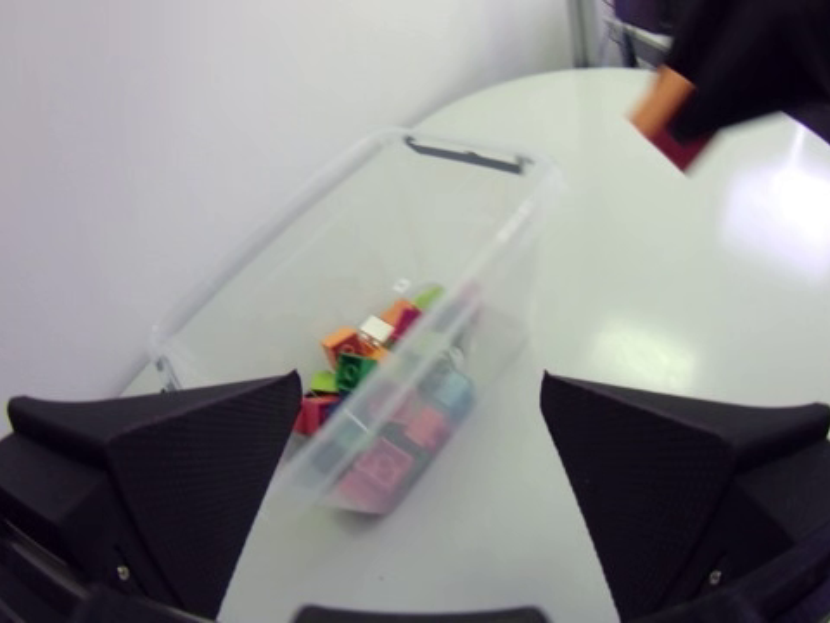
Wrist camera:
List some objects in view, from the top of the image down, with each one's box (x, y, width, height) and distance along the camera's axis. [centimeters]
- clear plastic bin: [152, 130, 408, 384], 38.5 cm
- white toy brick: [360, 315, 34, 31], 37.3 cm
- green toy brick: [335, 353, 42, 40], 33.1 cm
- green toy brick: [310, 370, 29, 25], 34.7 cm
- blue toy brick: [427, 370, 47, 52], 26.8 cm
- blue toy brick: [311, 419, 57, 57], 16.0 cm
- red toy brick: [353, 438, 60, 55], 22.9 cm
- red toy brick: [335, 469, 59, 45], 22.3 cm

